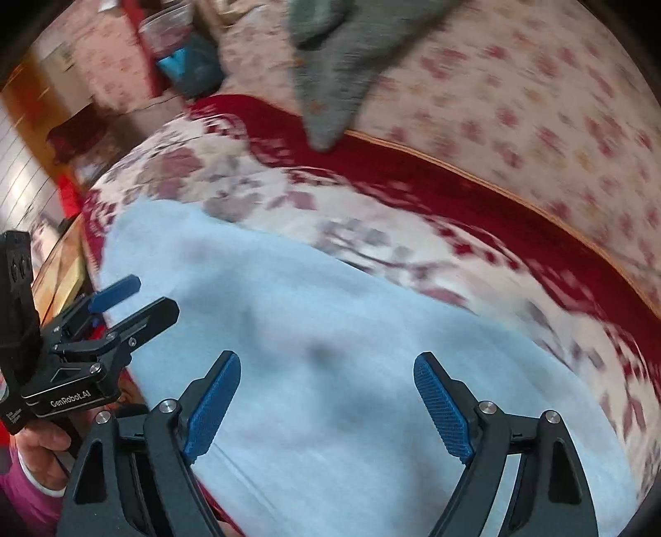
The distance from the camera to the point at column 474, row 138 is 10 in.
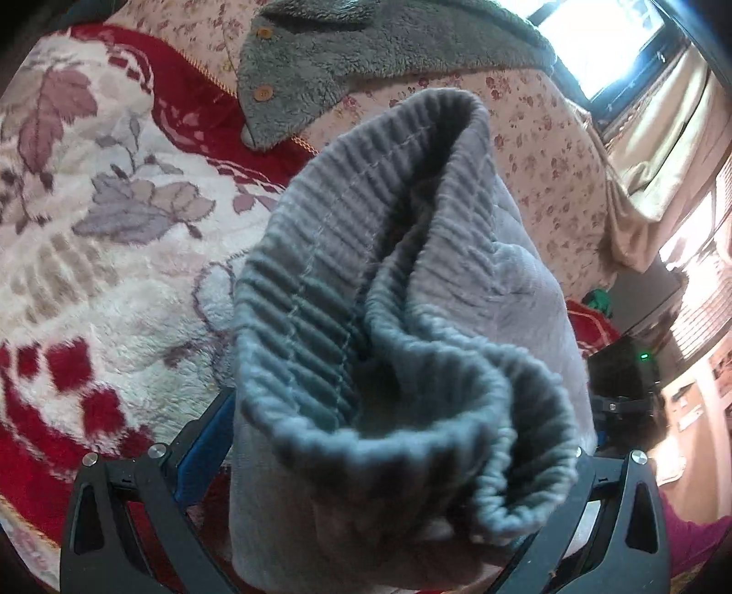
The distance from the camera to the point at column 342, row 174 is 3 in.
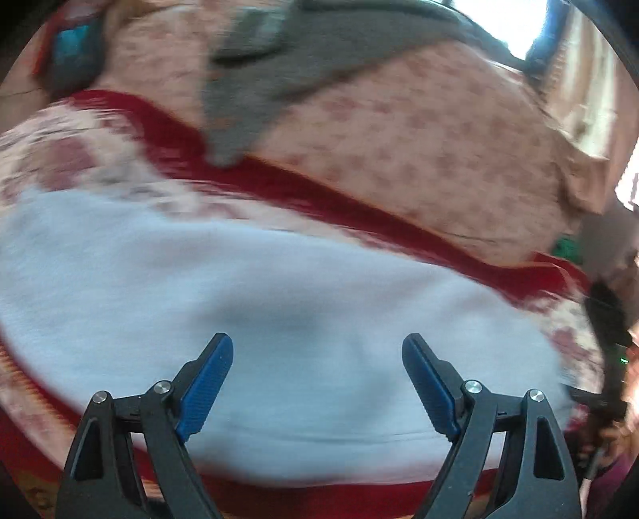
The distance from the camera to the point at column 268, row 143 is 17 in.
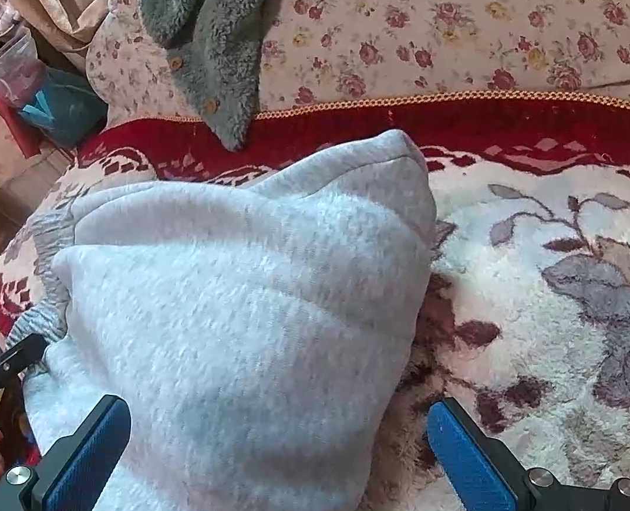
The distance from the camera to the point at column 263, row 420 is 5 in.
